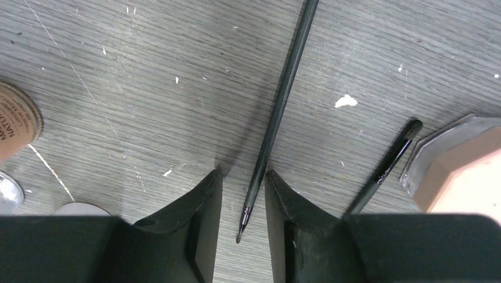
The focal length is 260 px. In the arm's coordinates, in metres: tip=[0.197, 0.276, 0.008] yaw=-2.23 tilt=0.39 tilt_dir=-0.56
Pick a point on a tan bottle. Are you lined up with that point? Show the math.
Tan bottle: pixel (19, 113)
Where the gripper would land: (242, 174)
Error right in the picture ≈ -0.107 m
Error up in the picture ≈ 0.041 m
Picture right, in the arm's axes = (cos(yaw), sin(yaw)) = (cos(-2.23), sin(-2.23)) = (-0.612, -0.790)
Picture up, in the arm's axes = (-sin(yaw), cos(yaw)) = (0.790, -0.612)
Move = error right × picture right + error up × picture up = -0.107 × (-0.612, -0.790) + 0.041 × (0.790, -0.612) = (0.098, 0.059) m
New position = tip + move = (0.197, 0.276) + (0.098, 0.059) = (0.295, 0.335) m
Distance to move = √(0.098² + 0.059²) = 0.114 m
Lined up (within 0.02 m)? 0.114 ≥ 0.02, so no
